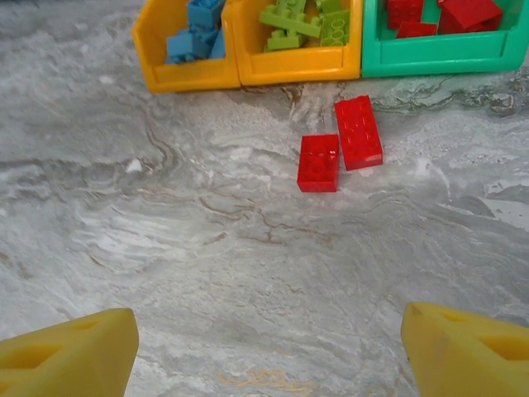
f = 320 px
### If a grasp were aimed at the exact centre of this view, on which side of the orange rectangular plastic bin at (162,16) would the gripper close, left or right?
Right.

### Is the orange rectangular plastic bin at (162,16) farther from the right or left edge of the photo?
Right.

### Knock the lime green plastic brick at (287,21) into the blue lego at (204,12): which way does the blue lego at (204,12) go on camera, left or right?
Left.

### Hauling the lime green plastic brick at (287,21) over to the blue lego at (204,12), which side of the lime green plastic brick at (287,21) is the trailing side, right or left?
Right.

